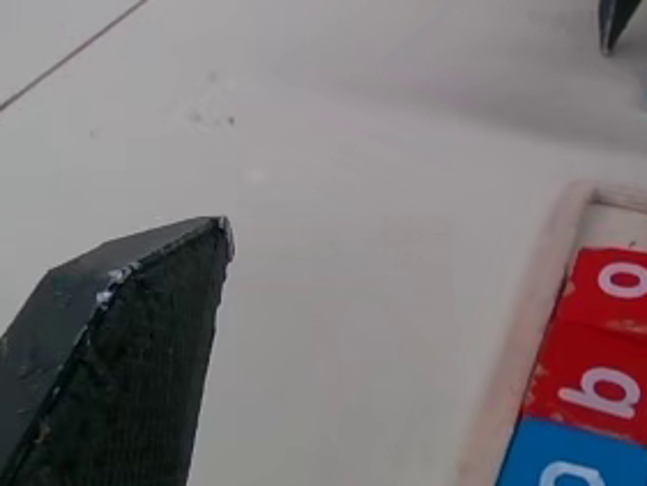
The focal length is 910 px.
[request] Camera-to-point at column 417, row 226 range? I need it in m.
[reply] It's 0.273 m away.
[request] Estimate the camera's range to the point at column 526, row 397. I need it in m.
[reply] About 0.217 m from the camera.
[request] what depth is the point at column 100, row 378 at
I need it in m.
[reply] Close to 0.073 m.
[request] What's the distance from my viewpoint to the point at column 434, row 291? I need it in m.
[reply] The depth is 0.253 m.
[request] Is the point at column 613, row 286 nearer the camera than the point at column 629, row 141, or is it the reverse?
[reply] Should be the point at column 613, row 286.
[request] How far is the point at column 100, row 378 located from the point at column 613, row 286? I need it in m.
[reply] About 0.191 m.
